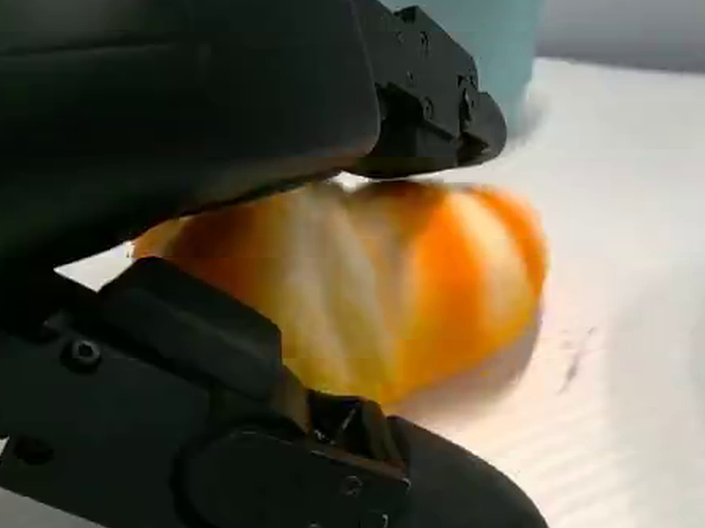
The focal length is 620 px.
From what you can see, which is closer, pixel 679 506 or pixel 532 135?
pixel 679 506

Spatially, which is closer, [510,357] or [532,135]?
[510,357]

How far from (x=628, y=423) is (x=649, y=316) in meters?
0.04

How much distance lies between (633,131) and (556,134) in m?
0.04

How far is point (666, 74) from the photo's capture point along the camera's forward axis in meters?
0.34

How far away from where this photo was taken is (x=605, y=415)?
141 mm

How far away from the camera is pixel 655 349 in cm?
15.9

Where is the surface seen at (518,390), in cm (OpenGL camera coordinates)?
(4.1, -3.1, -15.0)

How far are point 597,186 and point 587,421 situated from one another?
124mm

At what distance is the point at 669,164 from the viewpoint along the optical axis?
25.1 cm

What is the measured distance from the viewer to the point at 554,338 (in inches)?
6.48

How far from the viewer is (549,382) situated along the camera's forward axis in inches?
5.96

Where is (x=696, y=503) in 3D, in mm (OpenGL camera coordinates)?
(71, -50, -121)

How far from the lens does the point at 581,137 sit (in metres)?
0.28

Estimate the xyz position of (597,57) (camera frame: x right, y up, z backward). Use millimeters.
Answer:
(146, 124, -371)

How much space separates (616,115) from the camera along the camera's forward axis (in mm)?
298

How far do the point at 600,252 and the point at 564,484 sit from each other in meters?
0.10

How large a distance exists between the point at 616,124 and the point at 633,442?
0.20m

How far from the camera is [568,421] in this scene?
0.462ft

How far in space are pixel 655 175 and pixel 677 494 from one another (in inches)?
6.12
